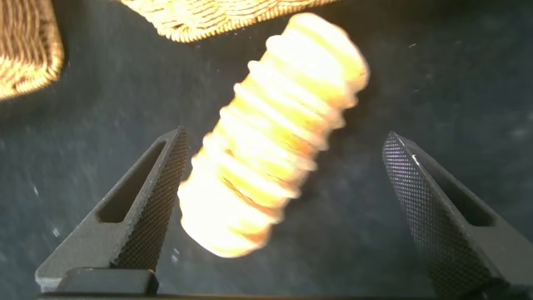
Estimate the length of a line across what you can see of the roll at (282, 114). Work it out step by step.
Physical span ≈ 14.1 cm
Edge pixels: (201, 245), (338, 27)
Apparent span = √((338 - 201)² + (245 - 27)²) = 257 px
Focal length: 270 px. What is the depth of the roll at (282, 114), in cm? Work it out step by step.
Distance from the camera = focal length · physical span / apparent span = 270 · 14.1 / 257 = 14.8 cm
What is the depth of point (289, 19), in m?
0.163
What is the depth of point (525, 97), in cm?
14.7
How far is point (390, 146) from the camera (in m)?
0.124
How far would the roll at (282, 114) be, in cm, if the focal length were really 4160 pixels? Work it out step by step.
Distance from the camera = focal length · physical span / apparent span = 4160 · 14.1 / 257 = 228.2 cm
